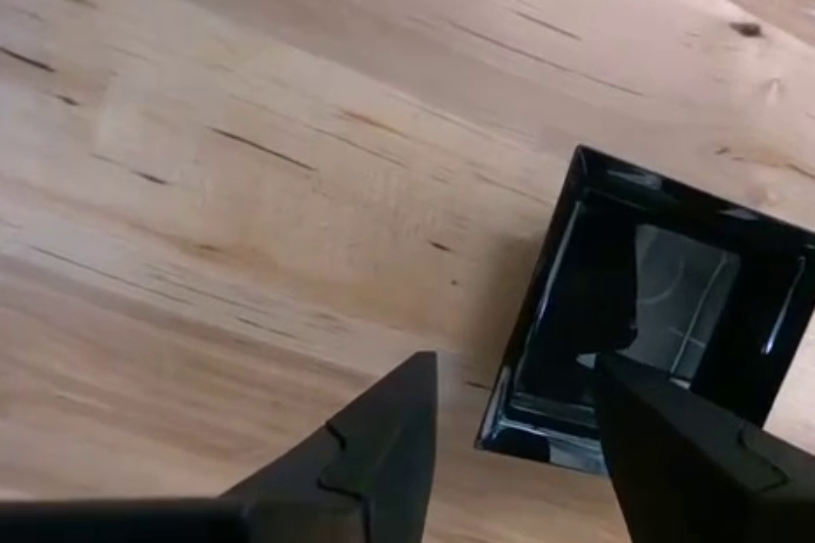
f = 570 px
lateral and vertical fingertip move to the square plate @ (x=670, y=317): right 1.4 inches, then up 0.0 inches
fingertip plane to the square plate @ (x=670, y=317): 0.8 inches
